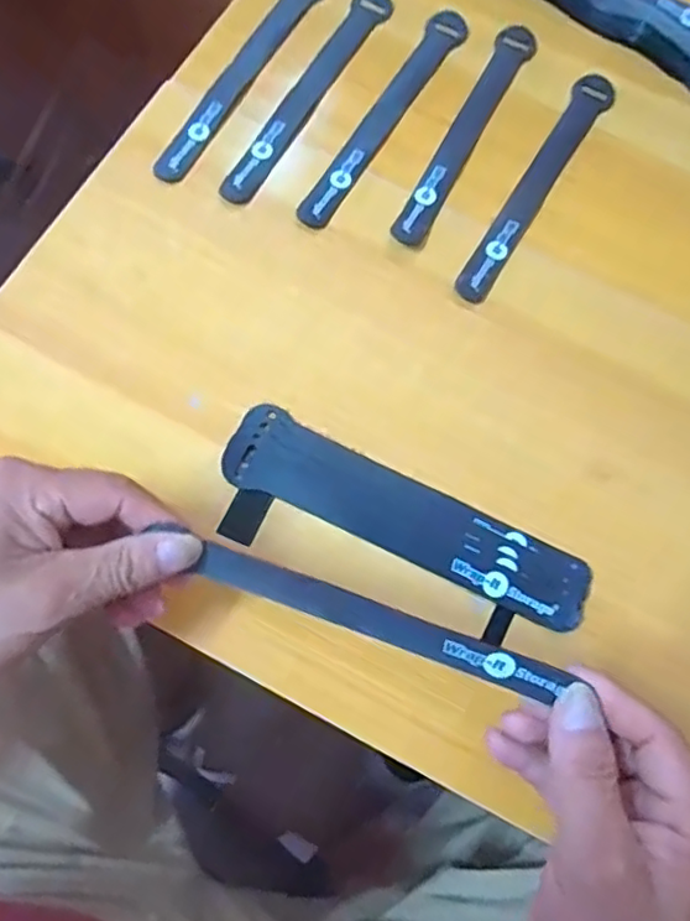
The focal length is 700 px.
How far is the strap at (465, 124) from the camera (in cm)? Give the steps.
Edges: (525, 29), (400, 243)
Actual size ≈ 16.1 cm
Size in pixels = √((525 - 400)² + (243 - 29)²) = 248 px
Depth = focal length · actual size / size in pixels = 700 · 16.1 / 248 = 45.4 cm
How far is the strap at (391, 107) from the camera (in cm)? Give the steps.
Edges: (457, 15), (302, 223)
Actual size ≈ 16.9 cm
Size in pixels = √((457 - 302)² + (223 - 15)²) = 259 px
Depth = focal length · actual size / size in pixels = 700 · 16.9 / 259 = 45.7 cm
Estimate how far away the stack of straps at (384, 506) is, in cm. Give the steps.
Edges: (231, 436), (583, 612)
Actual size ≈ 20.9 cm
Size in pixels = √((583 - 231)² + (612 - 436)²) = 394 px
Depth = focal length · actual size / size in pixels = 700 · 20.9 / 394 = 37.1 cm
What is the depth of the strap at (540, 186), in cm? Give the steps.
Edges: (604, 78), (460, 297)
Actual size ≈ 16.7 cm
Size in pixels = √((604 - 460)² + (297 - 78)²) = 262 px
Depth = focal length · actual size / size in pixels = 700 · 16.7 / 262 = 44.6 cm
